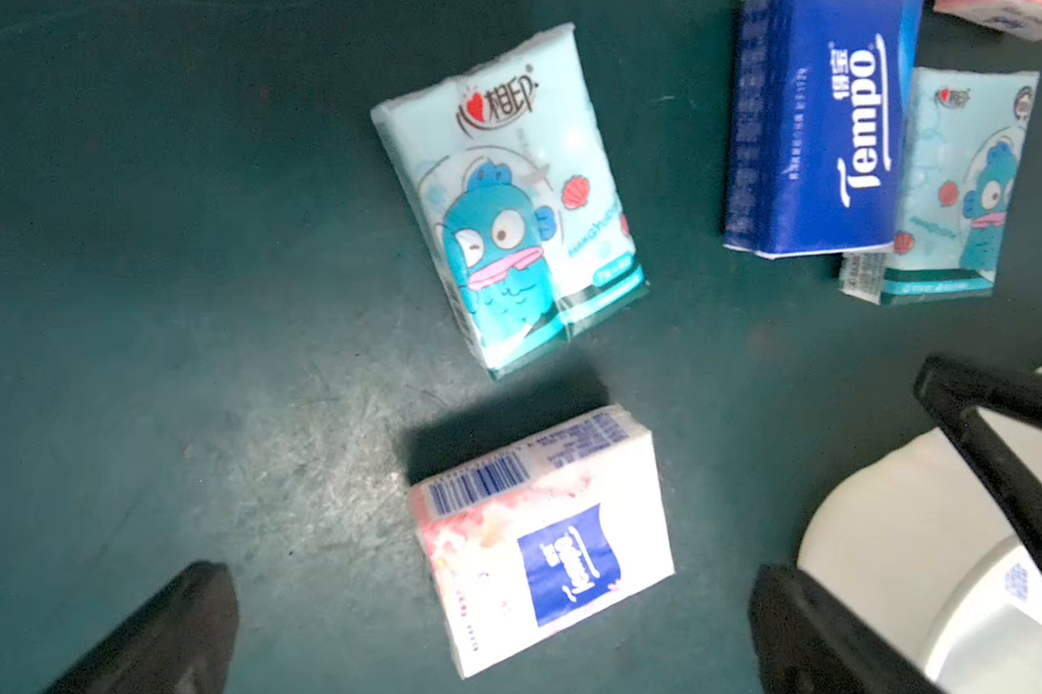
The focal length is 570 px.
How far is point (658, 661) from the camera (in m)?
0.227
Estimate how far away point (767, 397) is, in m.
0.215
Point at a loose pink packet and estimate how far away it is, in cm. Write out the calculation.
Location: (539, 538)
Edge pixels: (435, 583), (660, 490)
Size in the image = sqrt((660 - 435)^2 + (583 - 490)^2) = 243 px
Actual size: about 7.1 cm
Depth = focal length * actual size / size in the image = 570 * 7.1 / 243 = 16.7 cm
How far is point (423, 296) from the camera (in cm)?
16.7
